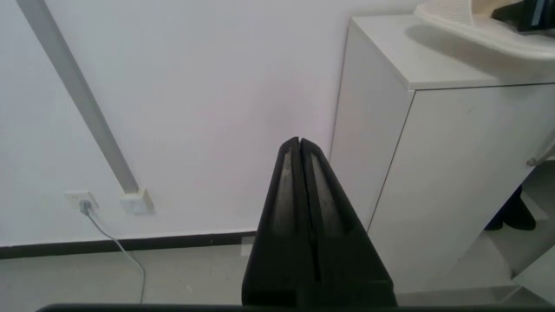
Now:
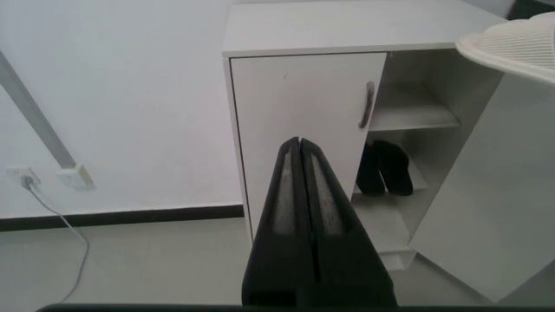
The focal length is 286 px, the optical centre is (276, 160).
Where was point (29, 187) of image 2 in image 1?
[87, 212]
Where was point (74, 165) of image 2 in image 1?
[137, 190]
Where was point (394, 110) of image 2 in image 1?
hidden
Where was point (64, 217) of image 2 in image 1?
[119, 242]
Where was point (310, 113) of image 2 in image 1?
[480, 150]
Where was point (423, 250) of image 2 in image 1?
[535, 286]
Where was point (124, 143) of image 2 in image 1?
[195, 166]
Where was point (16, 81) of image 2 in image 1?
[91, 103]
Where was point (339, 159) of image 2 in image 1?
[484, 198]
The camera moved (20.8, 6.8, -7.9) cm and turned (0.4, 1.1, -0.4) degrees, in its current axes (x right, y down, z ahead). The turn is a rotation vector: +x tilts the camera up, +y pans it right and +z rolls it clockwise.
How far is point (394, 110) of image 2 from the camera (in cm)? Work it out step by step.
Match in image 1: hidden, so can't triangulate
Depth ~ 61.5 cm
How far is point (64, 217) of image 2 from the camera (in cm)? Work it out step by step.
Match in image 1: (119, 242)
Lens distortion: small
Corrected for the turn = (119, 242) rotated by (-0.4, -1.1, 0.4) degrees = (111, 244)
Disparity in x = 111 - 64 = 47 px
Pixels from centre = 111 - 276 = -165 px
Depth = (focal length * move right - pixels from centre * move ahead) / disparity = (286 * 20.8 - (-165) * (-7.9)) / 47 = (5948.8 - 1303.5) / 47 = 4645.3 / 47 = 98.8 cm
